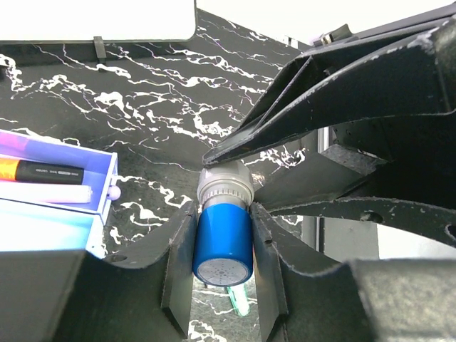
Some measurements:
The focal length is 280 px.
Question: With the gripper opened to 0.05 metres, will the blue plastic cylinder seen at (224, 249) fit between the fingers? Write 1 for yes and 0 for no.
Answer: 1

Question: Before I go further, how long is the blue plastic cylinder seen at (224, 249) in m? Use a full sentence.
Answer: At its longest, the blue plastic cylinder seen at (224, 249) measures roughly 0.038 metres.

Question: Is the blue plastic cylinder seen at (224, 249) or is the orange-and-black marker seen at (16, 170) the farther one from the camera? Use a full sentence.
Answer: Between the blue plastic cylinder seen at (224, 249) and the orange-and-black marker seen at (16, 170), the object deeper in the scene is the orange-and-black marker.

